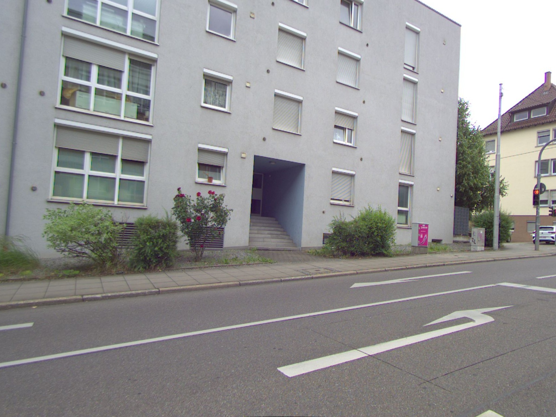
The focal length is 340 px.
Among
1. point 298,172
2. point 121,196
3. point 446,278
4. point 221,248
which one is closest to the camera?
point 446,278

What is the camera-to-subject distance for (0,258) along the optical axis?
844 cm

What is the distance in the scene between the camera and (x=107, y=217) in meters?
9.29

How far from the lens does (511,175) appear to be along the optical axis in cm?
3550

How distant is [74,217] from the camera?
8.50 meters

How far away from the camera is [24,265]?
879 cm

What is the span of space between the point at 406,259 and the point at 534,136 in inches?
1251

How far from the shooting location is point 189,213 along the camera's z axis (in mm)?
11613

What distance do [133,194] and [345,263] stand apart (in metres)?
7.48

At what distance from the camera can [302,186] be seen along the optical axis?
49.1ft

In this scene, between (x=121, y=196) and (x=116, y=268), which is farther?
(x=121, y=196)

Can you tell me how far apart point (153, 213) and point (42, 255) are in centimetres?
365

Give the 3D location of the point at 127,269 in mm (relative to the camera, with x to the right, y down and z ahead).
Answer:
(-3950, 1540, 9070)

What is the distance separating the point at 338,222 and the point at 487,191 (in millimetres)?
13597

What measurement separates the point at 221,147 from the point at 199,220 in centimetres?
335

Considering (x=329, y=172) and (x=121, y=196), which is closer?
(x=121, y=196)

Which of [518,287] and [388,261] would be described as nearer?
[518,287]

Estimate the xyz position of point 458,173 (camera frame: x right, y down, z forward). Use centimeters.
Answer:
(1123, -208, 2100)

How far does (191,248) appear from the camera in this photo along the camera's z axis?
11.0 meters

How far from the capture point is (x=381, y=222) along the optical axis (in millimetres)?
13241

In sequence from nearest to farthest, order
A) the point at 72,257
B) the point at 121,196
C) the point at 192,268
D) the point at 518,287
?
1. the point at 518,287
2. the point at 192,268
3. the point at 72,257
4. the point at 121,196

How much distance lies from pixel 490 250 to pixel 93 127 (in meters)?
16.8

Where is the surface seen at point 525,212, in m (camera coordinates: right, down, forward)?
(25.04, 0.37, 34.09)
